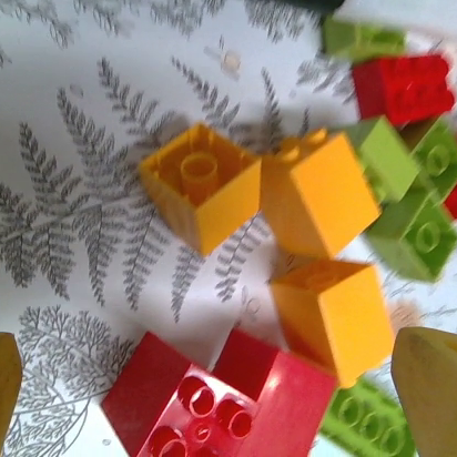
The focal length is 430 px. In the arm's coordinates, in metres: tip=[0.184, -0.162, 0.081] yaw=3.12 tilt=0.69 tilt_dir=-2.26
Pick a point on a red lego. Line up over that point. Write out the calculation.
Red lego: at (407, 90)
Where the gripper would land: (115, 298)
Offset right in the image ≈ 0.135 m
Offset up in the image ≈ 0.088 m
Image right, in the arm's axes = (cos(yaw), sin(yaw)) = (cos(3.12), sin(3.12)) = (-1.000, 0.022)
Image up, in the arm's axes = (-sin(yaw), cos(yaw)) = (-0.022, -1.000)
Move = offset right × image right + offset up × image up = 0.135 × (-1.000, 0.022) + 0.088 × (-0.022, -1.000) = (-0.137, -0.085) m
New position = tip + move = (0.184, -0.162) + (-0.137, -0.085) = (0.047, -0.247) m
Distance to move = √((-0.137)² + (-0.085)²) = 0.161 m
Already lined up (within 0.02 m)? 0.161 ≥ 0.02, so no
